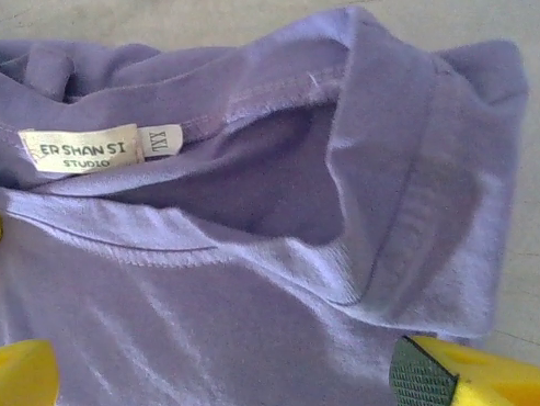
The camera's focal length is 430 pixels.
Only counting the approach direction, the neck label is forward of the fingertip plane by 6.3 cm.
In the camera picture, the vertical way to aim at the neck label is up.
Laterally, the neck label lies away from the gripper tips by 4.0 cm to the left.
